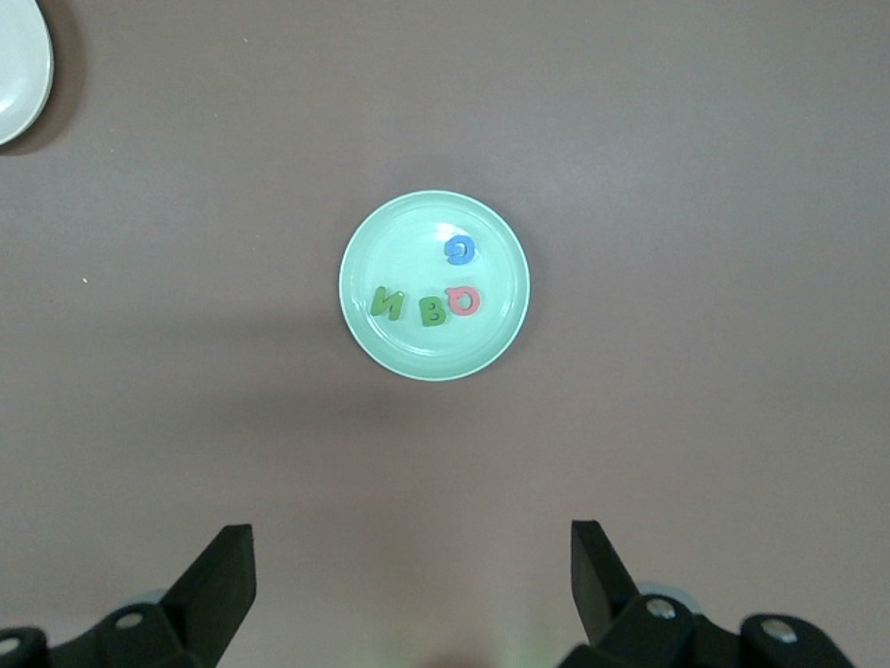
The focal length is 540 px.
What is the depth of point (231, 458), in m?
0.625
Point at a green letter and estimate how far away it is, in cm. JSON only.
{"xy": [381, 305], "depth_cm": 58.2}
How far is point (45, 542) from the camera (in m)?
0.650
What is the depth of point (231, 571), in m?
0.133
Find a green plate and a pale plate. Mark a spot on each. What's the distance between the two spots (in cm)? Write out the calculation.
Green plate: pixel (434, 270), depth ≈ 57.7 cm
Pale plate: pixel (25, 48), depth ≈ 54.1 cm
Gap across the image ≈ 46.8 cm
Depth gap = 57.7 - 54.1 = 3.6 cm
Straight-line distance = √(gap across the image² + depth gap²) = √(46.8² + 3.6²) = 46.9 cm
